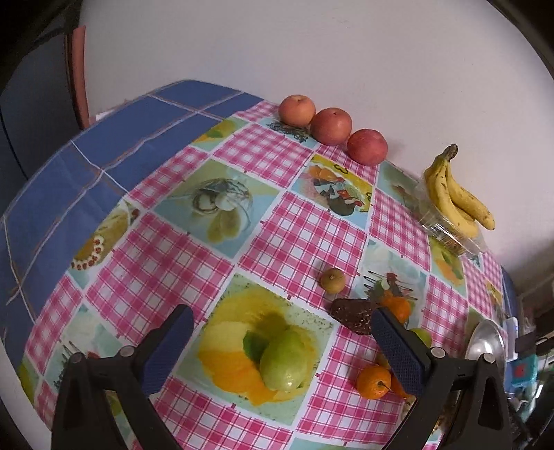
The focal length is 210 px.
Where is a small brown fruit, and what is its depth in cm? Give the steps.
Position in the image: (333, 280)
Opposite edges: (323, 289), (343, 271)
Apparent size = sqrt((343 - 323)^2 + (289 - 271)^2) = 27 px
Physical size: about 2.7 cm
Depth = focal length * physical size / apparent size = 210 * 2.7 / 27 = 21.0 cm
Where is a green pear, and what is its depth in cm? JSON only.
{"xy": [284, 359], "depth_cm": 14.4}
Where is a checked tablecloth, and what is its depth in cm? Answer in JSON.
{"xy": [304, 238], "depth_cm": 24.4}
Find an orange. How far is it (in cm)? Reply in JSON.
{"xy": [374, 382], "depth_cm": 15.3}
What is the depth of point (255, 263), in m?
0.214
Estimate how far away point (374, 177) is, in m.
0.357
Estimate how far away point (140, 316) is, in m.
0.157
